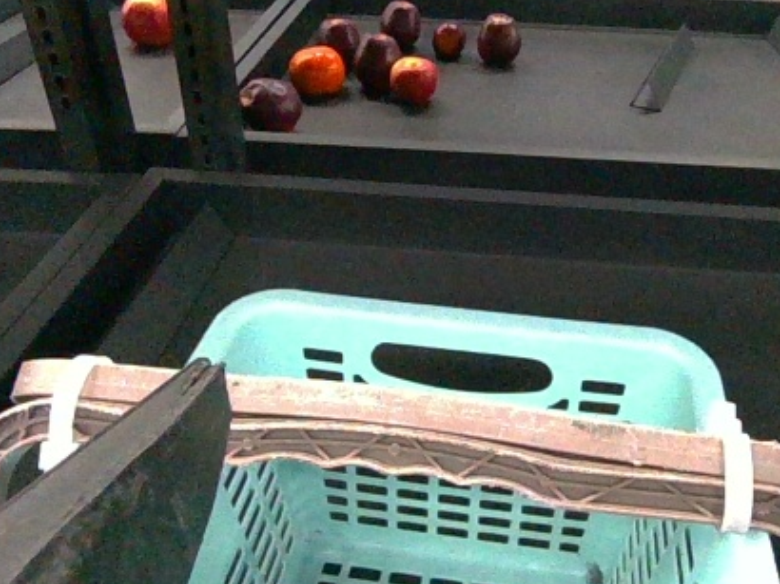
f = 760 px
> For alignment with the basket at (448, 330), is a left correction of the hand required? Write 1 for yes and 0 for no.
1
> wrist cam: the handle at (484, 430) above or below the jaws' center line, how far
(in cm)
9.9 cm down
> I'd like the distance from the camera to the handle at (484, 430). (in cm)
about 22.8 cm
> Along the gripper's pointing direction, how far is the fingertip plane from the basket at (448, 330)? (in cm)
about 27.7 cm
